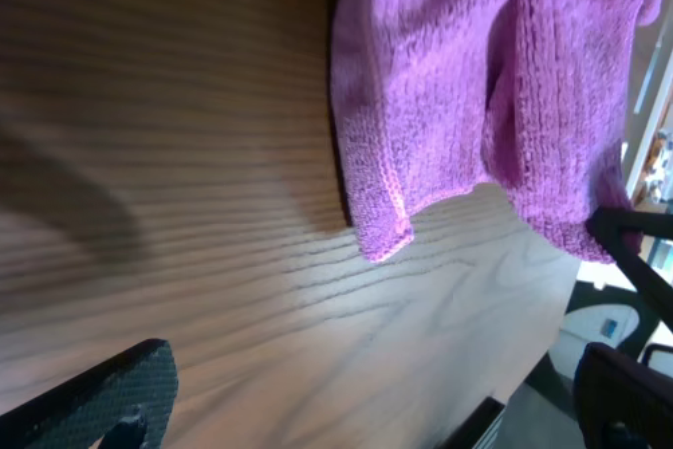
forward reach from fingertips to the cloth near column 494, row 122 - 0.156m
the cloth near column 494, row 122 alignment move from the gripper axis - 0.065m to the right, 0.012m up
